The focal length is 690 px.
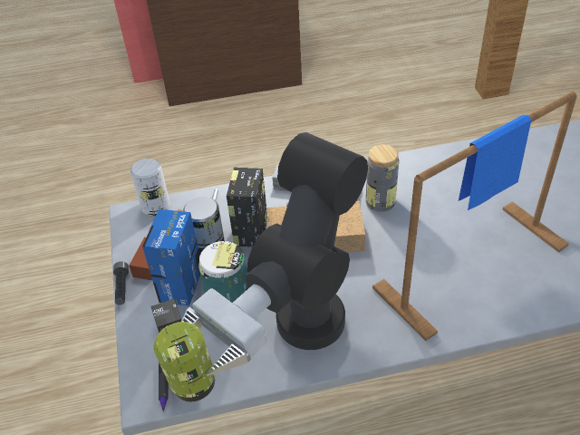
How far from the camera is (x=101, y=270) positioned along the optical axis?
2388mm

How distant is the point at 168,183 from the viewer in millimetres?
2682

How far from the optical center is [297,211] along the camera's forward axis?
109.1cm

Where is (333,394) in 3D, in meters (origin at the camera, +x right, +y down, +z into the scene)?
(0.127, 0.514, 2.008)

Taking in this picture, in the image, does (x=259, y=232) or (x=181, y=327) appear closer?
(x=181, y=327)

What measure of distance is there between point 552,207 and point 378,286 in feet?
1.532

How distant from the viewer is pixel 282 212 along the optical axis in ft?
4.903

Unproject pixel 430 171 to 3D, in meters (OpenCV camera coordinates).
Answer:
(0.226, -0.074, 1.112)

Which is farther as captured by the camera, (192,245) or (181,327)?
(192,245)

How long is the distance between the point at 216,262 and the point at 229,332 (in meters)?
0.303

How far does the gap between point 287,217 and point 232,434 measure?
3.427 ft

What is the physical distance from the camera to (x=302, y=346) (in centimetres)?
130.0

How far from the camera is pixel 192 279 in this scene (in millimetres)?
1399

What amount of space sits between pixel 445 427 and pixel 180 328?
118.2cm

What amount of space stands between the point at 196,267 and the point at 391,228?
0.432m

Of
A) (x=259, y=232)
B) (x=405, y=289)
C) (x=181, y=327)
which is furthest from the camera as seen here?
(x=259, y=232)

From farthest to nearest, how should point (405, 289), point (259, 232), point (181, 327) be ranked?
point (259, 232), point (405, 289), point (181, 327)

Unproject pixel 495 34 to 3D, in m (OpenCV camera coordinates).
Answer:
(0.818, -0.728, 2.738)

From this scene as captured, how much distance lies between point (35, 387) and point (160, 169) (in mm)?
952

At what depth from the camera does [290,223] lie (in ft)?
3.590

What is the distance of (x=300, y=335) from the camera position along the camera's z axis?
129.1 cm

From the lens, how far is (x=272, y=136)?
9.362 feet

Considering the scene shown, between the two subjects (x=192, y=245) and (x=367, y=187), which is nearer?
(x=192, y=245)
